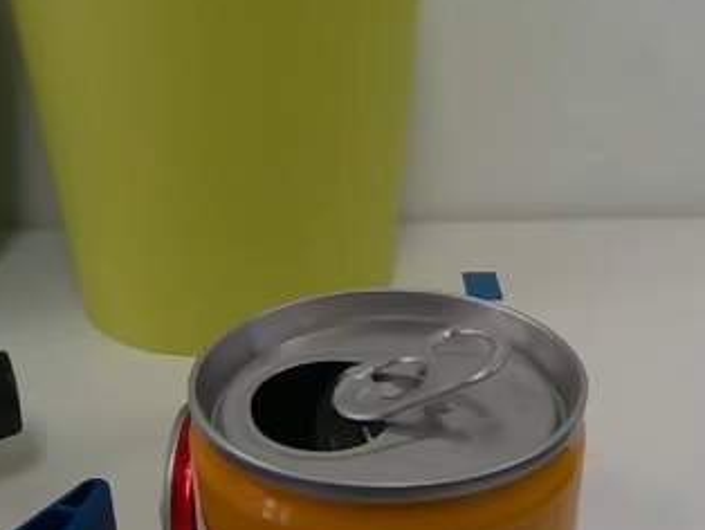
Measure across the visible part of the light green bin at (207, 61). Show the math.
Actual size ≈ 17.0 cm
Edge pixels: (25, 59), (412, 91)
Apparent size = √((412 - 25)² + (91 - 59)²) = 388 px
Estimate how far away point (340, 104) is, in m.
0.373
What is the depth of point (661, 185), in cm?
59.0
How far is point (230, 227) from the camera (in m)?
0.375
